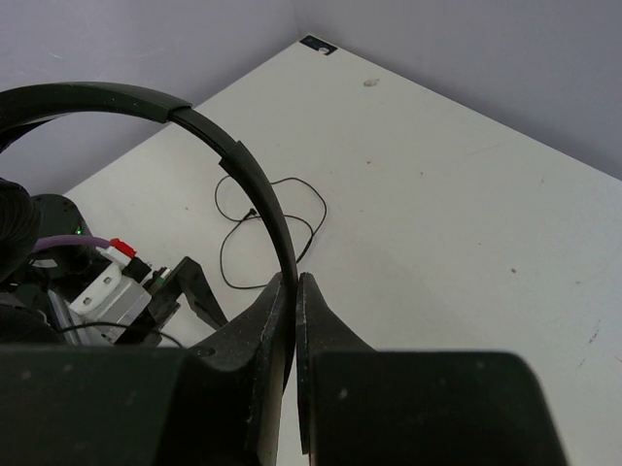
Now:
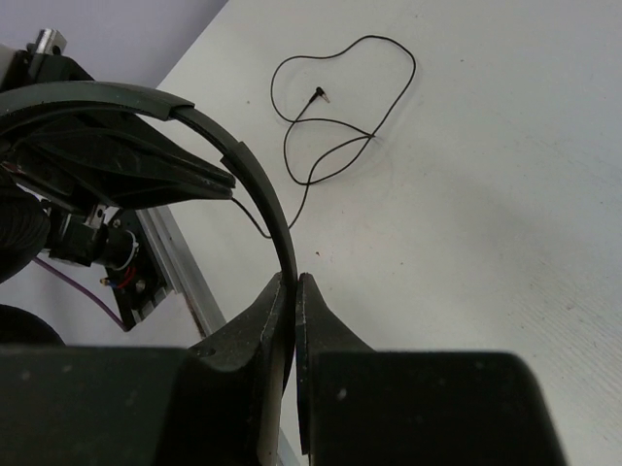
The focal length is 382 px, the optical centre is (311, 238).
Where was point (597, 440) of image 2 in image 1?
out of view
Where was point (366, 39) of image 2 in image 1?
[291, 180]
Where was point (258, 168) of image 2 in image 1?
on the gripper
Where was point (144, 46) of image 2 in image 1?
[88, 140]
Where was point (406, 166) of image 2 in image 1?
[320, 281]
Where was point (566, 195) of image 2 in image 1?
[427, 314]
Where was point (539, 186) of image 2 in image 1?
[411, 306]
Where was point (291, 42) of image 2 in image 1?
hidden
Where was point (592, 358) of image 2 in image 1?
hidden
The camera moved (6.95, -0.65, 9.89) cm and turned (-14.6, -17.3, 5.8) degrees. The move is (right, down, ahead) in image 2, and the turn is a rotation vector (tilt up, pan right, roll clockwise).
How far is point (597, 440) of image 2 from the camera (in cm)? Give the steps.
In image 1: out of view, so can't triangulate
Estimated depth ≈ 27.3 cm
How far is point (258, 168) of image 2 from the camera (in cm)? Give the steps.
In image 1: it moves with the camera, so can't triangulate
Estimated depth ≈ 11.8 cm
